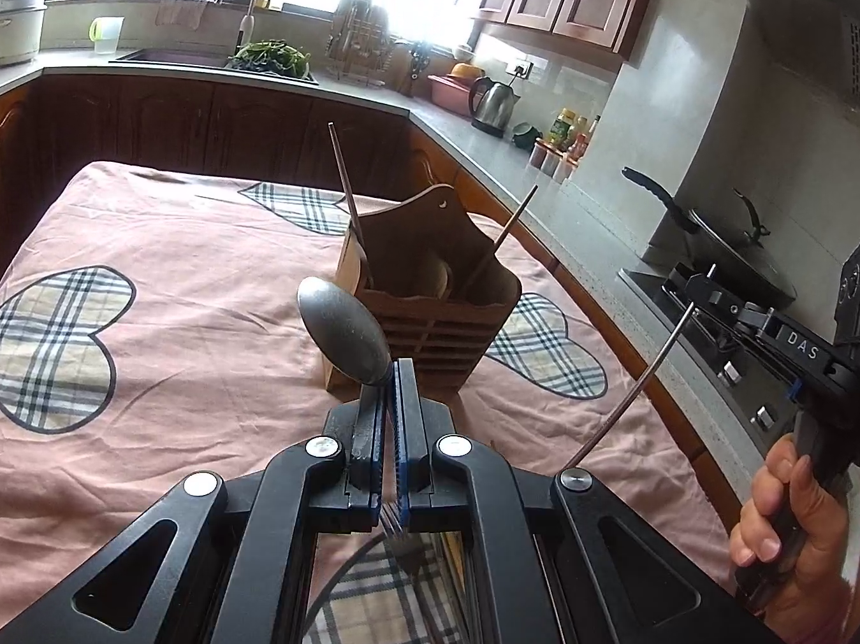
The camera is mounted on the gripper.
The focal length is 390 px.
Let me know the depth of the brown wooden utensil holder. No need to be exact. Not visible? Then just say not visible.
About 313 mm.
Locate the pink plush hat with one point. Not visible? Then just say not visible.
not visible
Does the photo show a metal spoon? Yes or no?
Yes.
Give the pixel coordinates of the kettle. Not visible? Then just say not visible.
column 496, row 105
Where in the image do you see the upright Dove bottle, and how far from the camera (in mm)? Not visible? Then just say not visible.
not visible
